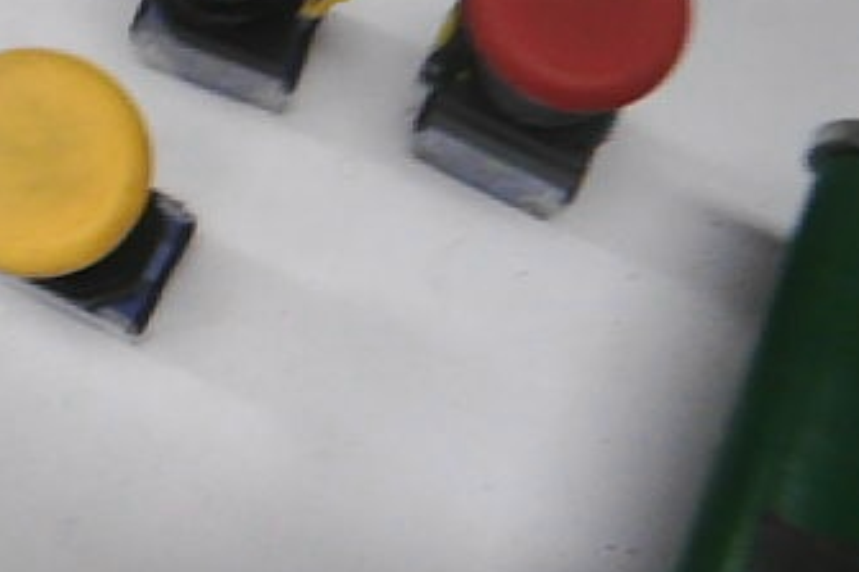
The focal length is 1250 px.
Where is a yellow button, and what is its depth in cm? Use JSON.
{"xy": [29, 147], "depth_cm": 20.3}
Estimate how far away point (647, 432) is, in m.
0.27
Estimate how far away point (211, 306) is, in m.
0.27
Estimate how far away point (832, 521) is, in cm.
20.3
